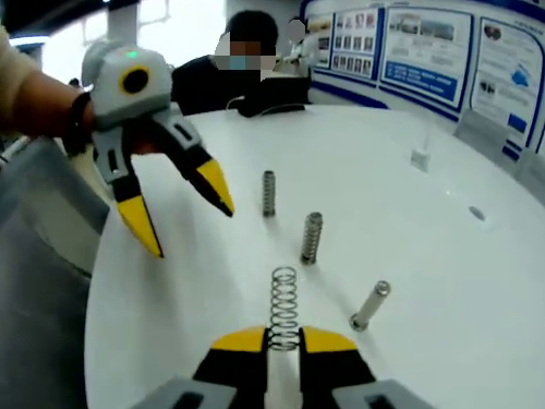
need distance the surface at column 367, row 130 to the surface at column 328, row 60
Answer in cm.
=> Best guess: 349.9 cm.
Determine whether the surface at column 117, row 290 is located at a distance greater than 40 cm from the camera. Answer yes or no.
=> no
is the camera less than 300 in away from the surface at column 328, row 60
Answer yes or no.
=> yes
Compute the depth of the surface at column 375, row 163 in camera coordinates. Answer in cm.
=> Depth: 41.8 cm.
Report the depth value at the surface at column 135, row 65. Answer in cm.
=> Estimated at 13.3 cm.
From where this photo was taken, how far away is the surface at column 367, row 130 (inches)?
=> 23.6 in, roughly.
